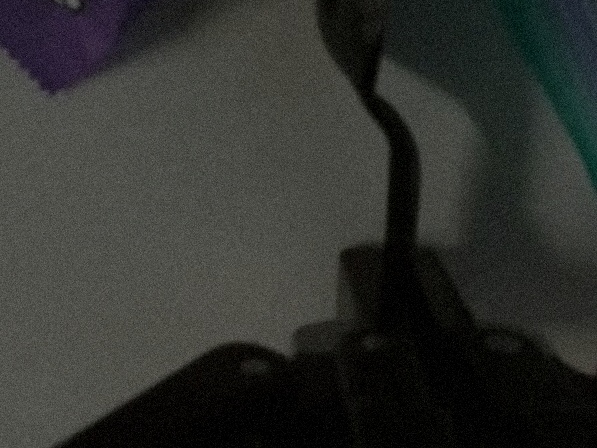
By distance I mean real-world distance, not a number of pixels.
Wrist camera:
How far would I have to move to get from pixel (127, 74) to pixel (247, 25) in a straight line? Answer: Approximately 24 millimeters.
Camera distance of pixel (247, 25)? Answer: Somewhere near 153 millimeters.
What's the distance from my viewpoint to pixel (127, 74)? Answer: 155 millimeters from the camera.
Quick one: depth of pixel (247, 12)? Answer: Maybe 152 millimeters.
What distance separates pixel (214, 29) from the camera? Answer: Pixel (214, 29) sits about 153 millimeters away.
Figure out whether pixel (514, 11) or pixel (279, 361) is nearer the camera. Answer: Pixel (279, 361).
